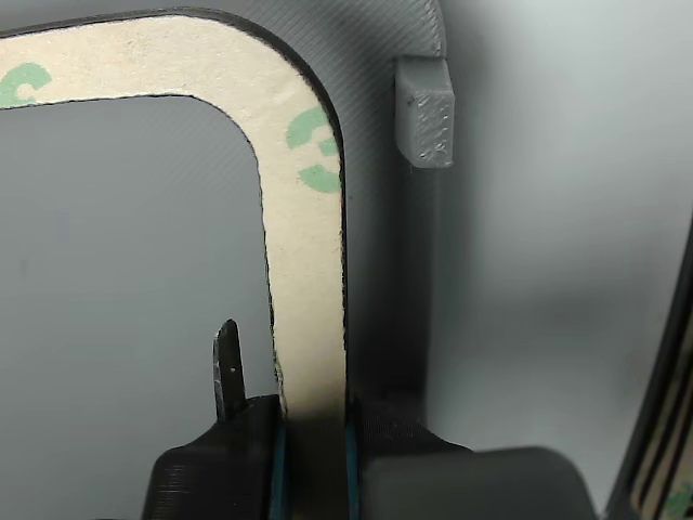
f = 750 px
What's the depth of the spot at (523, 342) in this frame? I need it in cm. Approximately 21.8 cm
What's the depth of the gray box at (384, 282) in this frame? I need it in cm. Approximately 15.0 cm
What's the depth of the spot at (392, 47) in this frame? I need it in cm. Approximately 12.4 cm
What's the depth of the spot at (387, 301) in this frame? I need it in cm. Approximately 15.2 cm
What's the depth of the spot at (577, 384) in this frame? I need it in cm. Approximately 22.6 cm
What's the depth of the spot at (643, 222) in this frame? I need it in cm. Approximately 19.5 cm
